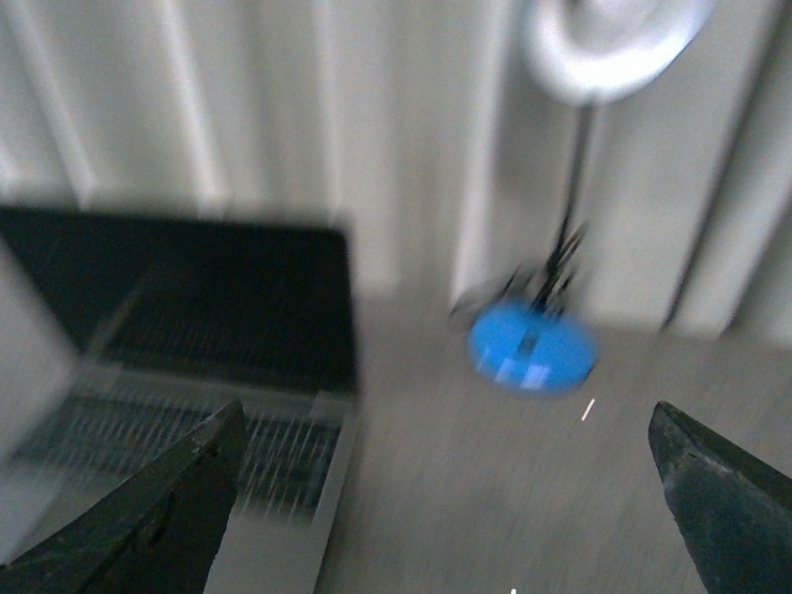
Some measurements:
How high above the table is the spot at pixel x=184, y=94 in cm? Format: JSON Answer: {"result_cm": 23.6}
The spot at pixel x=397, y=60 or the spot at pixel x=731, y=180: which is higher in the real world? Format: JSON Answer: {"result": "spot at pixel x=397, y=60"}
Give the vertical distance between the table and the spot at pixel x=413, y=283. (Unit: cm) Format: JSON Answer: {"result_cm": 0.0}
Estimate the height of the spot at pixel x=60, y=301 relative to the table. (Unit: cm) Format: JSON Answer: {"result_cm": 10.4}
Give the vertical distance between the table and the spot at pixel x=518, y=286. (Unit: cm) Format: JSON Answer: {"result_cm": 4.0}
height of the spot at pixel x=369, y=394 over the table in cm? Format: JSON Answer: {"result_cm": 0.0}
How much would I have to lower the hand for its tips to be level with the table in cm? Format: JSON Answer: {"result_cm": 28.8}
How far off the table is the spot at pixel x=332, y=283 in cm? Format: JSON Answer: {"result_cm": 15.7}
